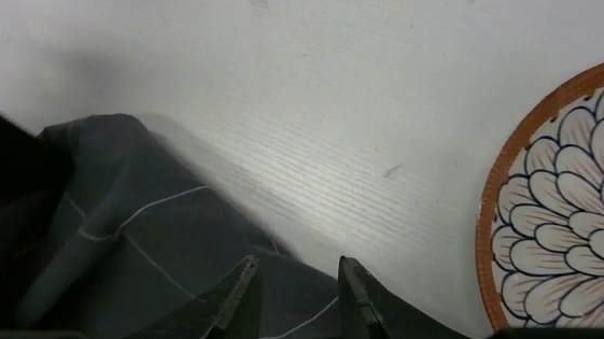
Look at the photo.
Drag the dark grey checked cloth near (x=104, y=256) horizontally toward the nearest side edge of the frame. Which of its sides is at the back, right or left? right
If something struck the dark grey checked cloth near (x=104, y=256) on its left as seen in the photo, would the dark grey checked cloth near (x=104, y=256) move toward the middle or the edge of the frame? the middle
